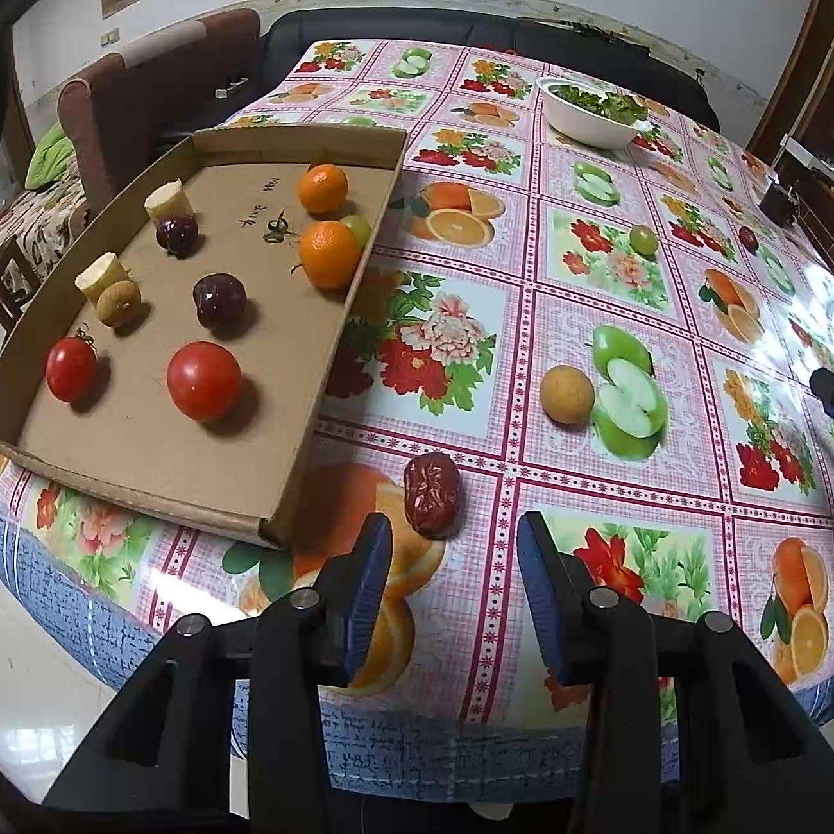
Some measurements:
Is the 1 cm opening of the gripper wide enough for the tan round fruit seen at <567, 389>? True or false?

false

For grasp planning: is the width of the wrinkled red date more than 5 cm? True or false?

false

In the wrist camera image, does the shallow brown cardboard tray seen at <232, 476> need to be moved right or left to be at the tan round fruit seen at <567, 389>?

right

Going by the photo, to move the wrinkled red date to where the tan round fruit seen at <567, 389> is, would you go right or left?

right

